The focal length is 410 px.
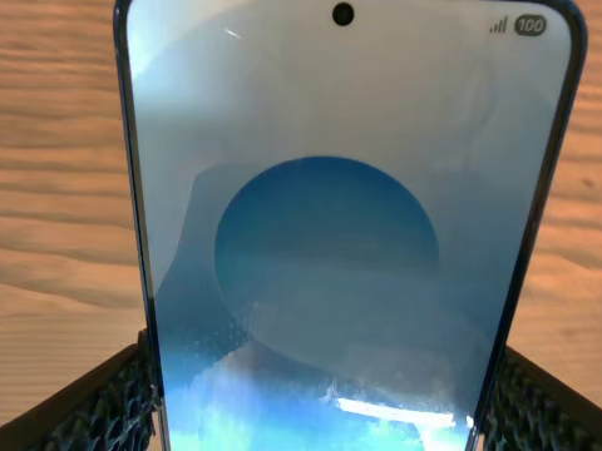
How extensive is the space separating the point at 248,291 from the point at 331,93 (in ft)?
0.14

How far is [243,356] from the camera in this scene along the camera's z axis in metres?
0.09

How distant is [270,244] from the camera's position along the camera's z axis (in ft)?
0.26

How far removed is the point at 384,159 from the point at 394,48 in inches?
0.73

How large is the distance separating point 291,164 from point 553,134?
4.6 cm

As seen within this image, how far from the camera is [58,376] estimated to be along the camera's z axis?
187mm

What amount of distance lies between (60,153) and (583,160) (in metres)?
0.22

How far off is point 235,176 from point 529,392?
69 mm

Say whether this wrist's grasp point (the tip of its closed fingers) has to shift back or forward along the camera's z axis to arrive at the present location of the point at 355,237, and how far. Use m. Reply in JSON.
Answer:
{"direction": "back", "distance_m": 0.017}

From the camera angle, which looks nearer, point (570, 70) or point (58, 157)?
point (570, 70)

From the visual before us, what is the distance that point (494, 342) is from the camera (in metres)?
0.08

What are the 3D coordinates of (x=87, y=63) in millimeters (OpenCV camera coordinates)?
(-85, -65, 165)

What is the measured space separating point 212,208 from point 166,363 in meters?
0.04

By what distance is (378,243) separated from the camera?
0.257ft

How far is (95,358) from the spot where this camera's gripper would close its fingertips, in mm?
134

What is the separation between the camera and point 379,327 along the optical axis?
0.08 m

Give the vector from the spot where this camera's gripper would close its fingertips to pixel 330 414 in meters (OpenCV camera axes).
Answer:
(0.003, 0.010, -0.002)

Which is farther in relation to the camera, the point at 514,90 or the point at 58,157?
the point at 58,157

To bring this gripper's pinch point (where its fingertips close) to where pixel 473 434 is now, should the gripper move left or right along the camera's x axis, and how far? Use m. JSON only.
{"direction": "right", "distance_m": 0.035}

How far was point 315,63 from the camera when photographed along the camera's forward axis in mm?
68

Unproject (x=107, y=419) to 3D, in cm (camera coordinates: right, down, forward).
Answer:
(-3.7, 3.7, 8.0)

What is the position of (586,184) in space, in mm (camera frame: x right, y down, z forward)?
(122, -18, 168)

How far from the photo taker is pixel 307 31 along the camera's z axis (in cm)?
6.6

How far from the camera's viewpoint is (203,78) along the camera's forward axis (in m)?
0.07

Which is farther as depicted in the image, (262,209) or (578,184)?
(578,184)
